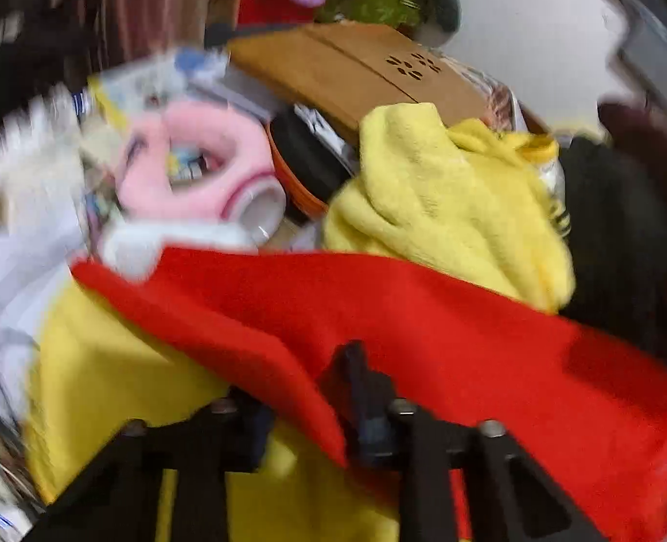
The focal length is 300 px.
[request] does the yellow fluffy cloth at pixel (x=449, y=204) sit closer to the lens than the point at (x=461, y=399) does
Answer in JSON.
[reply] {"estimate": false}
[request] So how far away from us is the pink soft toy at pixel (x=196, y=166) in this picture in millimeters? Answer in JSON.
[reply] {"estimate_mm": 292}
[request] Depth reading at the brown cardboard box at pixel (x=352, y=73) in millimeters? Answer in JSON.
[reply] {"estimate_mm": 342}
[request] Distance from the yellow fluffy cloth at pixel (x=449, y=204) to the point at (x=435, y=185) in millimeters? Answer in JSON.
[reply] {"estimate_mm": 17}
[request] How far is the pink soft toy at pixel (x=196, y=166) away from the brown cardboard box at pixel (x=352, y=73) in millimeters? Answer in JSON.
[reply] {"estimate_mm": 239}
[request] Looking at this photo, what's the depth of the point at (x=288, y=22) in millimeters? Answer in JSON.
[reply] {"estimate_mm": 572}
